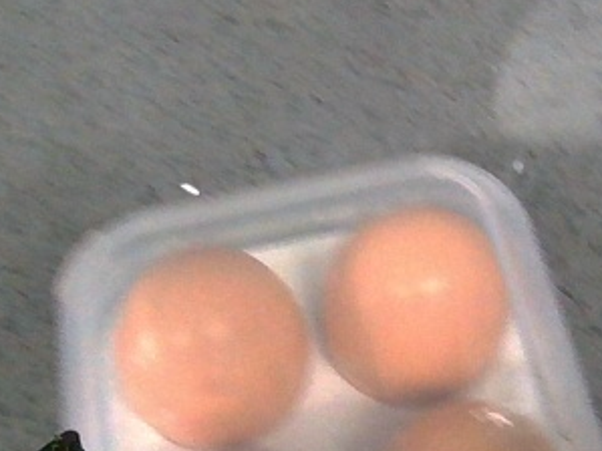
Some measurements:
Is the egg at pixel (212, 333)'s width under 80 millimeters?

Yes

